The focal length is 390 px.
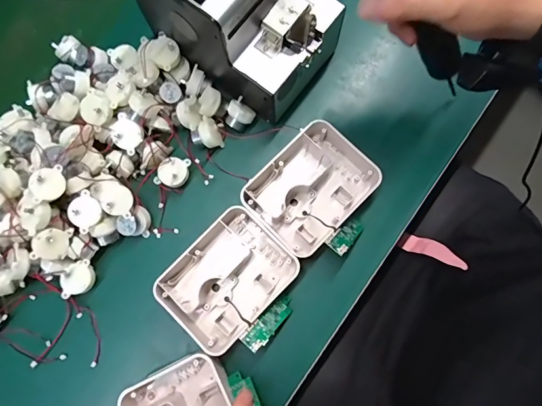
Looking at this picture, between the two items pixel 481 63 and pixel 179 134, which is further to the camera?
pixel 179 134

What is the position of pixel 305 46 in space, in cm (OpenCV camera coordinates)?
(3.5, -16.0, 39.7)

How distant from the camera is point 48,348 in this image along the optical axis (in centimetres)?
41.9

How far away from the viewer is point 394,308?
0.534 meters

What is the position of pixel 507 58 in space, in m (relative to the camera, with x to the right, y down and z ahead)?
(0.198, -0.121, 0.325)

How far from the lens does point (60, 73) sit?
1.480ft

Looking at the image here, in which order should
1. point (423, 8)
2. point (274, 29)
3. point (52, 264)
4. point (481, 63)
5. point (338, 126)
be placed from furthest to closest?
point (338, 126), point (52, 264), point (274, 29), point (481, 63), point (423, 8)

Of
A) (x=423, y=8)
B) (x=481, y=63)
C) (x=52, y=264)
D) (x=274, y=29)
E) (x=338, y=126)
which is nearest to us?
(x=423, y=8)

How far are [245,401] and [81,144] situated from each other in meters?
0.306

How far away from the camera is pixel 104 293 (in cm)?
43.1

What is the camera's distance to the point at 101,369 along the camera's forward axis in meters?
0.417

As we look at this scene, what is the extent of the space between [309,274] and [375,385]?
0.543ft

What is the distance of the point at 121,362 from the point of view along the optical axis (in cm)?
42.0

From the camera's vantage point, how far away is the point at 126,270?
435 mm

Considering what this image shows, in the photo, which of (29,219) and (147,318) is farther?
(147,318)

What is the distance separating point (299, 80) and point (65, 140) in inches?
10.12

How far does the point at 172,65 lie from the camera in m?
0.432

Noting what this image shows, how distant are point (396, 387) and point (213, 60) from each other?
42.1cm

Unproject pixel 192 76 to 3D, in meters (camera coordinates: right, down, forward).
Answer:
(-0.091, -0.146, 0.448)

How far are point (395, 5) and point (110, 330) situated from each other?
414 mm

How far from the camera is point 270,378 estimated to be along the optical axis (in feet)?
1.374

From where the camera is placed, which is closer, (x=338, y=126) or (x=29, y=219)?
(x=29, y=219)

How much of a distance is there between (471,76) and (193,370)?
394mm
